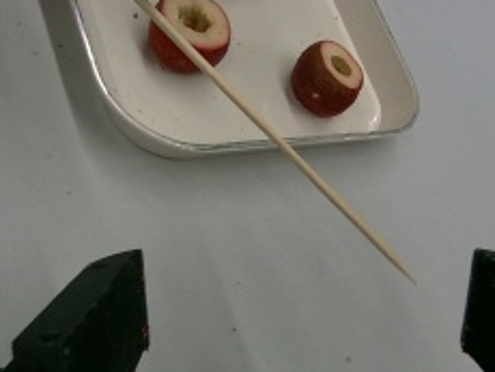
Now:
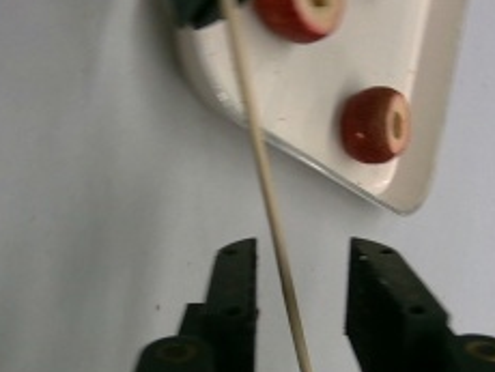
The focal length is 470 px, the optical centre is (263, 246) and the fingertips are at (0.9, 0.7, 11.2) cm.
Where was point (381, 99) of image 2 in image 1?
[313, 56]
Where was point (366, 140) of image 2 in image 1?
[323, 95]
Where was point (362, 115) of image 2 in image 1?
[306, 78]
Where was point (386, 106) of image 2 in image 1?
[320, 58]
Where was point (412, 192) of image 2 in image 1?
[405, 105]
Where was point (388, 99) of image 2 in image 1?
[319, 52]
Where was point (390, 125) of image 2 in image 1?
[333, 70]
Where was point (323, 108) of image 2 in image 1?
[276, 95]
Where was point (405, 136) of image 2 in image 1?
[355, 68]
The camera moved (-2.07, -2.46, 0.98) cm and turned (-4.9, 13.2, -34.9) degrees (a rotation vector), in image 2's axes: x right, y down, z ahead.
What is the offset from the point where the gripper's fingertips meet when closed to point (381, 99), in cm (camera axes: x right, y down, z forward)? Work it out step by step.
Same point in image 1: (313, 56)
Lens distortion: small
Corrected for the turn = (313, 56) rotated by (4.9, -13.2, 34.9) degrees = (324, 48)
Parallax in x = 324 - 381 = -57 px
Pixels from centre = 324 - 263 = 61 px
Depth = (focal length * move right - pixels from centre * move ahead) / parallax = (470 * (-2.07) - 61 * 0.98) / (-57) = (-972.9 - 59.78) / (-57) = -1032.68 / (-57) = 18.1 cm
Right of the camera = (x - centre x) * depth / focal length = (381 - 263) * 18.1 / 470 = 4.5 cm
Down from the camera = (y - centre y) * depth / focal length = (99 - 246) * 18.1 / 470 = -5.7 cm
From the fingertips = (right, down, depth) - fingertips = (4.5, -5.7, 18.1) - (0.9, 0.7, 11.2) = (3.6, -6.4, 6.9) cm
Would the fingertips close on that exact spot? no
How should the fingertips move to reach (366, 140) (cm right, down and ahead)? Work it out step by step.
Same point in image 1: (323, 95)
Lens distortion: small
Corrected for the turn = (323, 95) rotated by (4.9, -13.2, 34.9) degrees = (309, 86)
Parallax in x = 309 - 366 = -57 px
Pixels from centre = 309 - 263 = 46 px
Depth = (focal length * move right - pixels from centre * move ahead) / parallax = (470 * (-2.07) - 46 * 0.98) / (-57) = (-972.9 - 45.08) / (-57) = -1017.98 / (-57) = 17.9 cm
Right of the camera = (x - centre x) * depth / focal length = (366 - 263) * 17.9 / 470 = 3.9 cm
Down from the camera = (y - centre y) * depth / focal length = (140 - 246) * 17.9 / 470 = -4.0 cm
From the fingertips = (right, down, depth) - fingertips = (3.9, -4.0, 17.9) - (0.9, 0.7, 11.2) = (3.0, -4.7, 6.7) cm
Would the fingertips close on that exact spot? no
